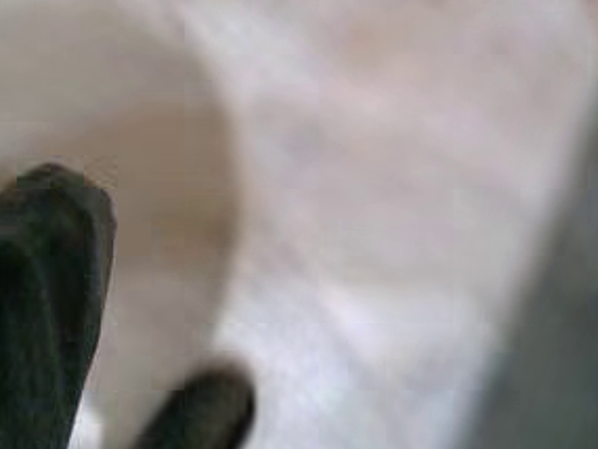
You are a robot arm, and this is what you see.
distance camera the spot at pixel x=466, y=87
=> Its depth is about 72.3 centimetres.
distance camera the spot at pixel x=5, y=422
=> Its depth is about 7.3 centimetres.
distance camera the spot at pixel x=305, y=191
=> Its depth is about 70.0 centimetres.
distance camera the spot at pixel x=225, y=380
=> Its depth is about 68.9 centimetres.
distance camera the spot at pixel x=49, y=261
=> Its depth is about 8.2 centimetres.
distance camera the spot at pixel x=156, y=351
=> Its depth is about 68.2 centimetres.
